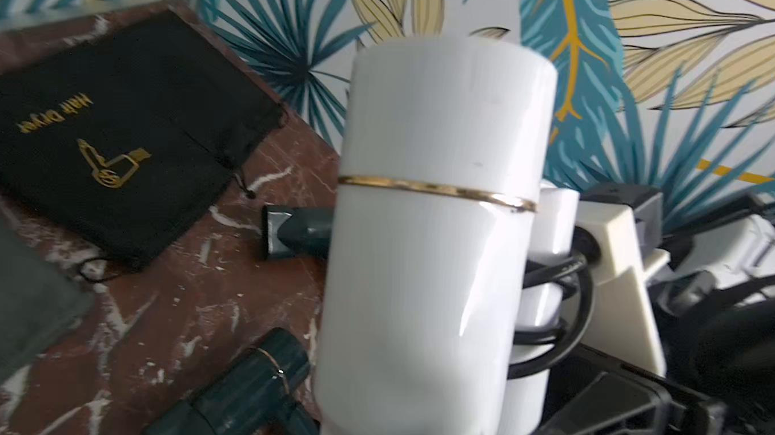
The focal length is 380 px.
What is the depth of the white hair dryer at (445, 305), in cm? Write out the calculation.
True size ≈ 5.7 cm
Edge pixels: (325, 288), (517, 316)
Size in pixels = √((517 − 325)² + (316 − 288)²) = 194 px
Depth = focal length × true size / size in pixels = 380 × 5.7 / 194 = 11.2 cm
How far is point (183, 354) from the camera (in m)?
0.404
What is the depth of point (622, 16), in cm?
54.7
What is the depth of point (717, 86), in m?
0.554
